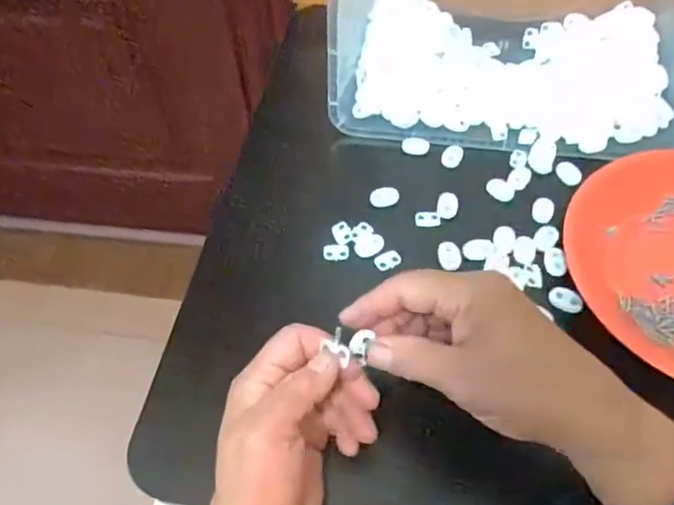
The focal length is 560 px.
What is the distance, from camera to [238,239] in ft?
1.36

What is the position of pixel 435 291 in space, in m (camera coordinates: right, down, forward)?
(0.050, 0.020, 0.282)

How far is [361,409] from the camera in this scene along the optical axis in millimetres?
310

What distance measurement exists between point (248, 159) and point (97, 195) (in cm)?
124.2

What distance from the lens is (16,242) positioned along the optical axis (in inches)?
54.36

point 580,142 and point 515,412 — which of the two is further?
point 580,142

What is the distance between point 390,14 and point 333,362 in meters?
0.35

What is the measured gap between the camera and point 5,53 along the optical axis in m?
1.24

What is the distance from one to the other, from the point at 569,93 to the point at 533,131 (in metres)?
0.06

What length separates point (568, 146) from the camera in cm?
45.7

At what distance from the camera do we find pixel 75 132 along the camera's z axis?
1.43m

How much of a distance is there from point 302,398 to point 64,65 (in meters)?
1.35

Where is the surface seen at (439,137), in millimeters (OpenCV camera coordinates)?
(86, -97, 470)

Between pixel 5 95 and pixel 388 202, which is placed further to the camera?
pixel 5 95

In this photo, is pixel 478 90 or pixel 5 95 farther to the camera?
pixel 5 95

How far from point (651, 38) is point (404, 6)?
218 millimetres

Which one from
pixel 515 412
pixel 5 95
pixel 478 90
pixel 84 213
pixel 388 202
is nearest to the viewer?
pixel 515 412

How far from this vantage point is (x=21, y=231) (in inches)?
54.66

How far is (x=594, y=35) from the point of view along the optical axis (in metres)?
0.51

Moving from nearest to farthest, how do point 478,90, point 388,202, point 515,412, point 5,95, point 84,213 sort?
point 515,412, point 388,202, point 478,90, point 5,95, point 84,213

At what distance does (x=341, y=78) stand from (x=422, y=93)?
2.86 inches

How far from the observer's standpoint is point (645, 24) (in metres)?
0.49

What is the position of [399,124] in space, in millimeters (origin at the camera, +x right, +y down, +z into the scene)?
(53, -109, 476)
